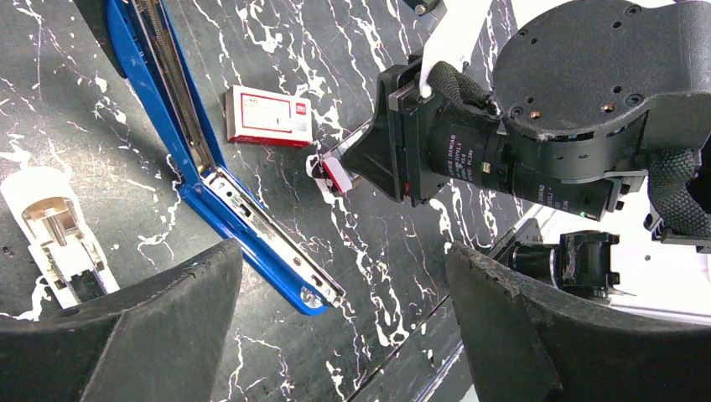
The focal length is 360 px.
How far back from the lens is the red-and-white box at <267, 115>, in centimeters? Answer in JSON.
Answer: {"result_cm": 28.0}
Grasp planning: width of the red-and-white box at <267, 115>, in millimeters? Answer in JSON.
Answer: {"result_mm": 41}
